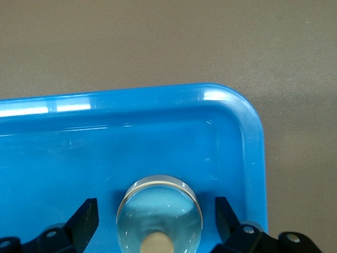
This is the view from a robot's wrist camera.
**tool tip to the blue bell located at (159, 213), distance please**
The fingertips are 3.6 centimeters from the blue bell located at (159, 213).

